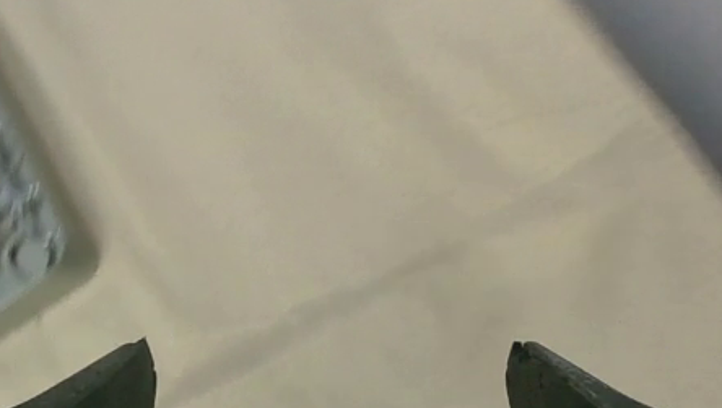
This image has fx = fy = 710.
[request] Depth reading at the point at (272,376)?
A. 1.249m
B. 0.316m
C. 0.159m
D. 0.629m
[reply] B
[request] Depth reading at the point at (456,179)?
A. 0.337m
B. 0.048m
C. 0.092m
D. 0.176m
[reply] A
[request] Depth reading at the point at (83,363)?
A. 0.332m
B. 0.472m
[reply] A
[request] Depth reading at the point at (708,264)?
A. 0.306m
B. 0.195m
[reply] A
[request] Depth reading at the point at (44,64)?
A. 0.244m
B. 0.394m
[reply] B
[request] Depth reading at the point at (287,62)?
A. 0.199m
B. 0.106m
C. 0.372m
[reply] C
